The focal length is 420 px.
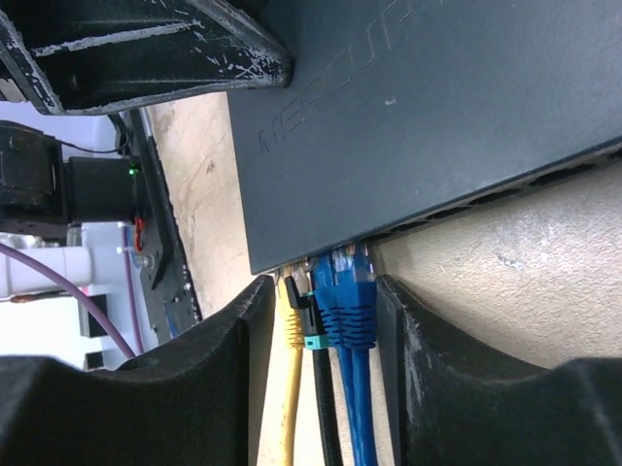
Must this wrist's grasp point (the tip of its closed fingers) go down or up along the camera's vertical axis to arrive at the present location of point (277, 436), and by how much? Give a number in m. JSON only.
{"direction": "down", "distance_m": 0.083}

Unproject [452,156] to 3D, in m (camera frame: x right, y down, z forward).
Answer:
(0.033, -0.018, 0.096)

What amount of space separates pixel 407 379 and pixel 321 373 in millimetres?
72

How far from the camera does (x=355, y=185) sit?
127 millimetres

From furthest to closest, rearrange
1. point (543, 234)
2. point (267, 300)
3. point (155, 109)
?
1. point (155, 109)
2. point (267, 300)
3. point (543, 234)

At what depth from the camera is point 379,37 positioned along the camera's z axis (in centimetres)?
11.4

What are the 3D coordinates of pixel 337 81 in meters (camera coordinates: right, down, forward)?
(0.008, -0.047, 0.131)

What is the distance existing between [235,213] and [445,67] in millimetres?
185

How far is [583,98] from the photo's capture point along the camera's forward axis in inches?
2.84

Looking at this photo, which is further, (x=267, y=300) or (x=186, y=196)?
(x=186, y=196)

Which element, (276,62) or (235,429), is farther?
(276,62)

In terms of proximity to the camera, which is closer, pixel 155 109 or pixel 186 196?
pixel 186 196

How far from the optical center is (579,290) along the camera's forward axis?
9.6cm

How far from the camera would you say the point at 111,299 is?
0.660m

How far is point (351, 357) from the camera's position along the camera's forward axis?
0.144m

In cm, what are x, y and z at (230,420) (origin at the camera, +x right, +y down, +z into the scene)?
(-1.4, 3.4, 7.5)

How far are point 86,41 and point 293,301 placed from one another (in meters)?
0.113

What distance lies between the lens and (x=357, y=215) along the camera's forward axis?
126mm

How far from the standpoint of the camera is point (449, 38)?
0.095 meters

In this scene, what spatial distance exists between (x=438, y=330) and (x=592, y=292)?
1.47 inches

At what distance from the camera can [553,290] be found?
101mm

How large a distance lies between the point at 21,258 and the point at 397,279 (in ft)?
1.132

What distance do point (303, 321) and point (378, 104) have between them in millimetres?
82

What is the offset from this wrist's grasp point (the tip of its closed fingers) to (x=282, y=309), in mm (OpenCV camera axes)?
(-16, 2, 20)

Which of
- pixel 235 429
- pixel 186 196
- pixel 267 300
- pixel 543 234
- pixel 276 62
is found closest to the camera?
pixel 235 429

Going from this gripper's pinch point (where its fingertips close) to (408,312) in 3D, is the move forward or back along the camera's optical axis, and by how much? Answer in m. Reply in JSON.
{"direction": "back", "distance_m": 0.044}

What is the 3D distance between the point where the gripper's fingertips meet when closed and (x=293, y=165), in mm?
55
